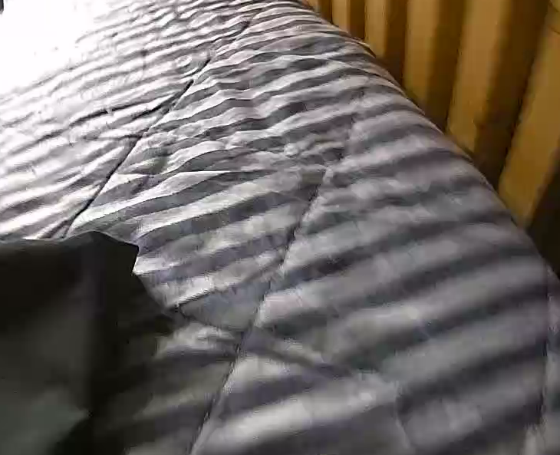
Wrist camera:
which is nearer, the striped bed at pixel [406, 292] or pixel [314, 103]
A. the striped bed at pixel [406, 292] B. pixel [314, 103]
A.
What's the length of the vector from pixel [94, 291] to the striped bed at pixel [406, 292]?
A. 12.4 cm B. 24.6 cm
A.
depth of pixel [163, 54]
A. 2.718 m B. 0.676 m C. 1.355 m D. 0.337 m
D.
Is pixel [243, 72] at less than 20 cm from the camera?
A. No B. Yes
A.
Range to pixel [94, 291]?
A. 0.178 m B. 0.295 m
A.
